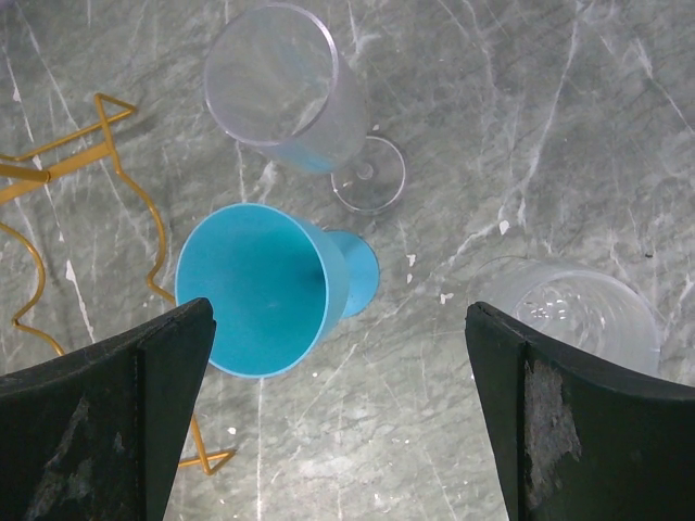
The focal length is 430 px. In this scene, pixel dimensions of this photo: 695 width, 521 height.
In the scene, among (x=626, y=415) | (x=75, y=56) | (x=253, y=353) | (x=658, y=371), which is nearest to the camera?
(x=626, y=415)

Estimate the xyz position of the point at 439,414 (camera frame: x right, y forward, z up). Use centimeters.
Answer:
(6.9, 35.2, -13.0)

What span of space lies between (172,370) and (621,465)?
10.6 cm

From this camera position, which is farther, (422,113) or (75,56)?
(75,56)

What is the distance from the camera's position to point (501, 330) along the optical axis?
11.7 centimetres

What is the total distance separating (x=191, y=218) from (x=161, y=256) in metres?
0.045

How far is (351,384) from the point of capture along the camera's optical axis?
1.205ft

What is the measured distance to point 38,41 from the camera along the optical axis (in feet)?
1.417

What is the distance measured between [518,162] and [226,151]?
0.254 meters

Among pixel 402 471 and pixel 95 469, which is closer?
pixel 95 469

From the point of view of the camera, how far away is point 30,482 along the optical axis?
0.216 feet

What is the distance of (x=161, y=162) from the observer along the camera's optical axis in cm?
40.4

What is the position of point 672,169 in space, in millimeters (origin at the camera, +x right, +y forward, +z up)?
(237, 315, 65)

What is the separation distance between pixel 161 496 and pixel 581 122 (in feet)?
1.165

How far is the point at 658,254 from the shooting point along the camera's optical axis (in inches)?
12.50

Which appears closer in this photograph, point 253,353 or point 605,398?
point 605,398

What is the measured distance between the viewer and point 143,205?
40.9 cm

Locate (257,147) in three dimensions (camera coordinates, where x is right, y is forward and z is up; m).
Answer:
(-0.037, 0.160, 0.041)

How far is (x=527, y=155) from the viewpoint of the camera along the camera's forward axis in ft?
1.103

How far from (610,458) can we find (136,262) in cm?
42.7

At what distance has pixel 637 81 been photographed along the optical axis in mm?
319

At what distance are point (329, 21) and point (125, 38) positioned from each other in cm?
20.6

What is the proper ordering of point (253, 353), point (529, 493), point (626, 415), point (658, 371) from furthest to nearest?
point (658, 371) > point (253, 353) > point (529, 493) > point (626, 415)
